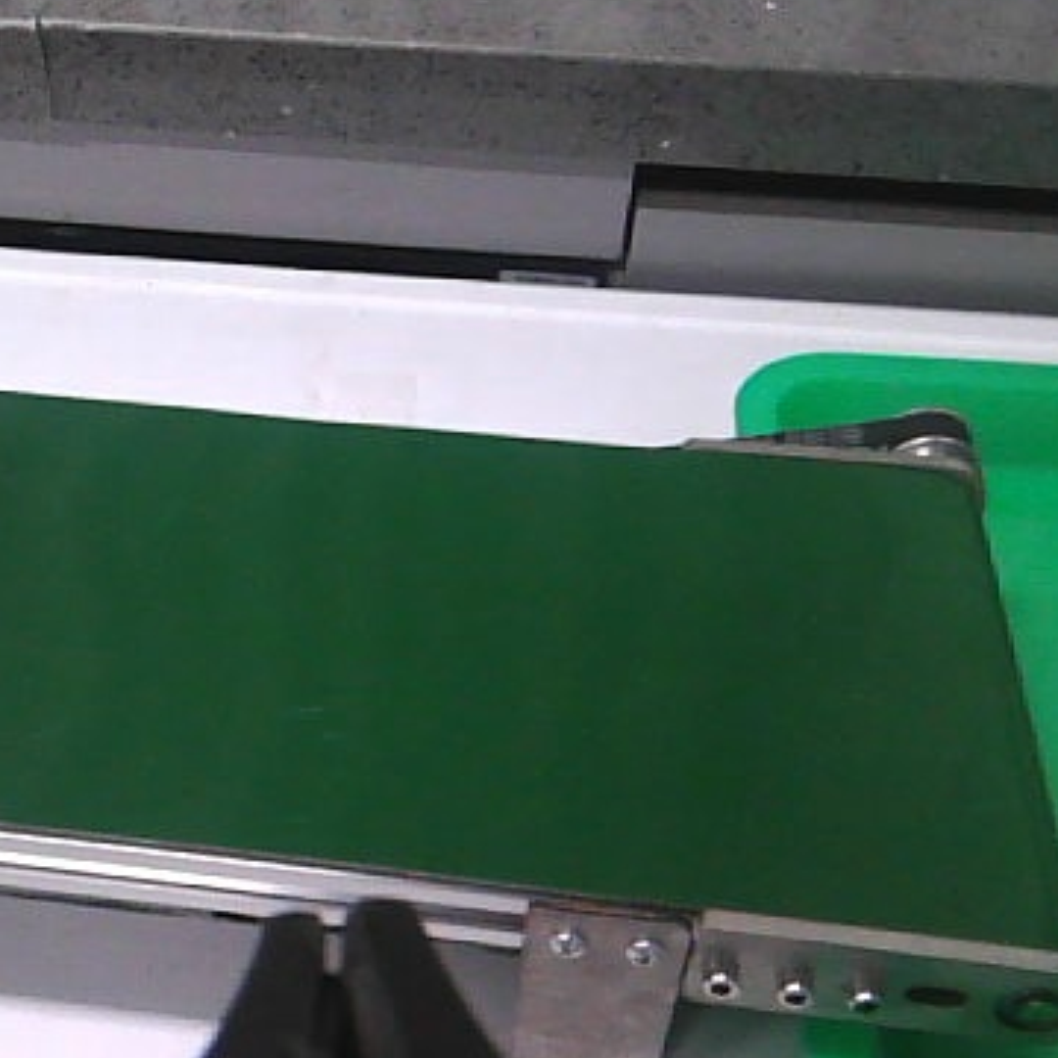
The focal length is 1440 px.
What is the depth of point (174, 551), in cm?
36.5
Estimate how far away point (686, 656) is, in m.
0.339
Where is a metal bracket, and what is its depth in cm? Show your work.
Position in the image: (598, 983)
Edges: (520, 985), (675, 1006)
Apparent span = sqrt((675 - 520)^2 + (1006 - 985)^2) = 156 px
True span ≈ 3.3 cm
Distance from the camera = focal length * true span / apparent span = 1440 * 3.3 / 156 = 30.5 cm
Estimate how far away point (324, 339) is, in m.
0.545
